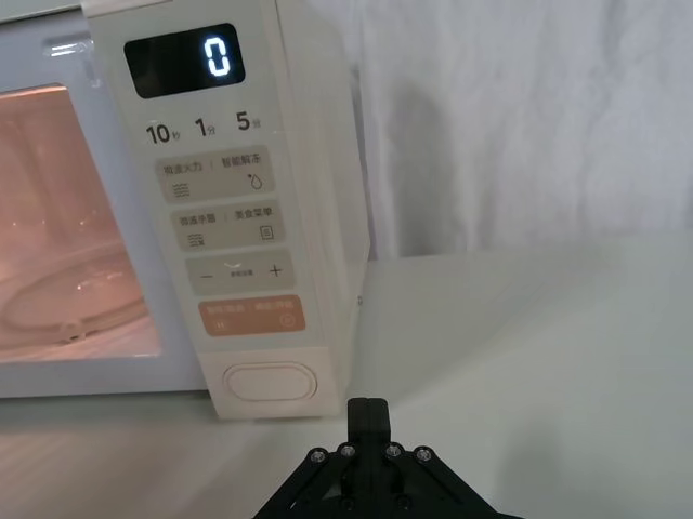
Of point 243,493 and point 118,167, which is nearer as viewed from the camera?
point 118,167

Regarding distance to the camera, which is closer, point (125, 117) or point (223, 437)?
point (125, 117)

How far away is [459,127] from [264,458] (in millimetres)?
418

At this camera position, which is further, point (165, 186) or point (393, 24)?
point (393, 24)

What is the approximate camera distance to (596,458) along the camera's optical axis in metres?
0.226

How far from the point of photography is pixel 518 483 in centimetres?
21.9

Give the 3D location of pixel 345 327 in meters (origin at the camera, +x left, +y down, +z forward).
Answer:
(0.000, 0.045, 0.294)

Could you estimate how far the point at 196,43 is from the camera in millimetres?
181

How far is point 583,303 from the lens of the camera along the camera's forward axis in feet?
1.184

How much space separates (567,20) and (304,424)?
19.09 inches

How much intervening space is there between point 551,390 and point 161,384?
262 mm

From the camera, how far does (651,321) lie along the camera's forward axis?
0.326m

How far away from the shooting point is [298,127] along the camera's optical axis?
0.666 feet

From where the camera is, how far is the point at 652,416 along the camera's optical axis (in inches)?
9.67

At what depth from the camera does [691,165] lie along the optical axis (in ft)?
1.622

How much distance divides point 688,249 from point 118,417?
53.5cm

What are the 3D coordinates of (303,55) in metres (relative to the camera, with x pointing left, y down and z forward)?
(0.022, -0.109, 0.224)

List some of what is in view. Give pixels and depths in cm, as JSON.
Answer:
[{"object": "button", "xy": [269, 383], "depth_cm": 25.3}, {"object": "orange key", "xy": [251, 316], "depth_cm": 23.4}]
